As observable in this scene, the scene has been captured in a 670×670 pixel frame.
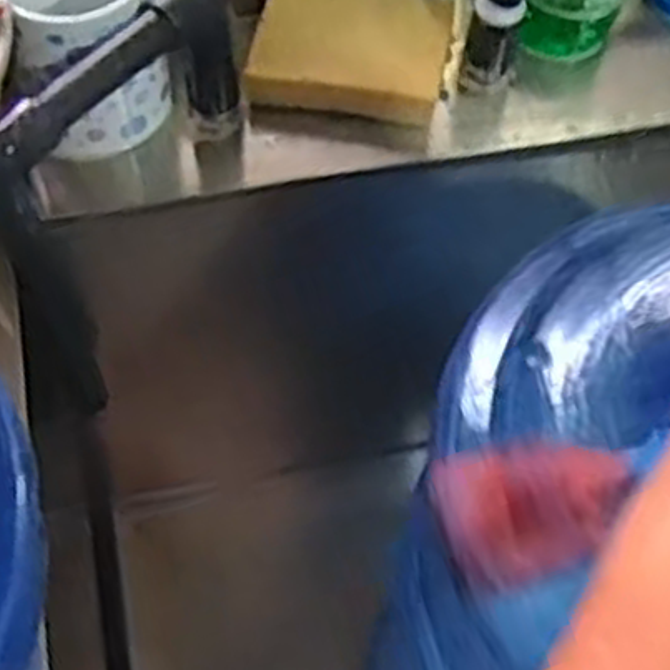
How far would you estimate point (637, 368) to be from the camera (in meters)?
0.446

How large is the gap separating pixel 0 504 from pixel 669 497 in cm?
23.3

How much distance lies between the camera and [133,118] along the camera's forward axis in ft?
2.039

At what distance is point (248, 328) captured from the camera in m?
1.049

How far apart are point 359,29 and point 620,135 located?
0.166 metres

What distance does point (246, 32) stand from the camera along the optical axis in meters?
0.661

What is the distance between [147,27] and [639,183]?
0.315 m

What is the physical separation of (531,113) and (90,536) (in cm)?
38.7

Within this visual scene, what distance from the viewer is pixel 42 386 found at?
2.310 feet

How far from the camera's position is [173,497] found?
0.895m

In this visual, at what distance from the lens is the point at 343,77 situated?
61.8 cm

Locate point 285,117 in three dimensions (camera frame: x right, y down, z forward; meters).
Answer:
(-0.027, -0.118, 0.655)

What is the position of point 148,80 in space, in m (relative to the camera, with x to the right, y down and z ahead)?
(-0.094, -0.128, 0.610)

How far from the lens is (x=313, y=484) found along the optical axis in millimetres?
1082

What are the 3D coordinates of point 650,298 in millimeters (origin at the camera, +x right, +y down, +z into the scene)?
(118, -14, 455)

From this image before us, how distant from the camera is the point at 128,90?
1.993ft
